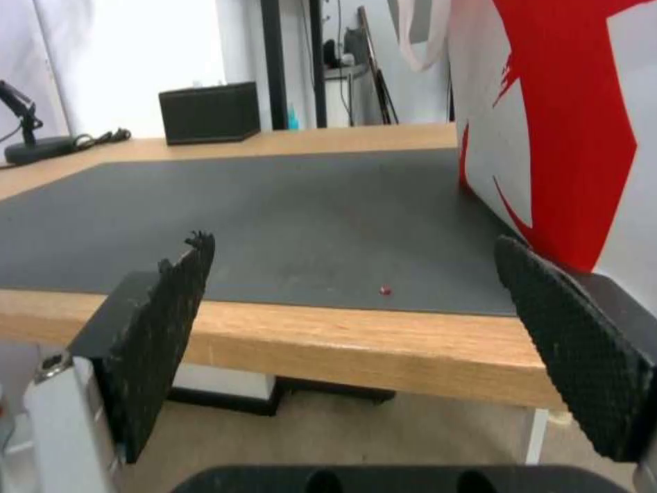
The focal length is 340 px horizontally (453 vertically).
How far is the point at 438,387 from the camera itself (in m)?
0.230

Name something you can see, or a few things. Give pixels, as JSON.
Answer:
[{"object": "tiny red scrap", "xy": [385, 290]}, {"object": "mat", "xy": [272, 203]}]

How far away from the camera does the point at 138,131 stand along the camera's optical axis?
0.981 m

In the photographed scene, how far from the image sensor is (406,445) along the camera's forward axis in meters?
1.072

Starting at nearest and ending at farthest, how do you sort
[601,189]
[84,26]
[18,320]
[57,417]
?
[57,417] → [601,189] → [18,320] → [84,26]

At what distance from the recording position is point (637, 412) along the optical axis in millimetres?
71

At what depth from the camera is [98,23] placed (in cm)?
90.5

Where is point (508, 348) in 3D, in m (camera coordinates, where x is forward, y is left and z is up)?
(0.220, -0.118, -0.050)

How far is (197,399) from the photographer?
4.124ft

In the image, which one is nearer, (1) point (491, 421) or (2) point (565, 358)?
(2) point (565, 358)

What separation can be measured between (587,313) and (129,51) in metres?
1.108

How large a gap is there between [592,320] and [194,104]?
0.840 meters

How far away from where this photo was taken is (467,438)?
1070 mm

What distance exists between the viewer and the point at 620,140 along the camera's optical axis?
166 mm

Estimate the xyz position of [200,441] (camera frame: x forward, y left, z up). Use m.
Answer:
(1.143, 0.432, -0.496)

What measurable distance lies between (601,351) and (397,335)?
161mm

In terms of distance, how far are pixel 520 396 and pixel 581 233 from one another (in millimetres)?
85

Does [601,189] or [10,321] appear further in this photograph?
[10,321]
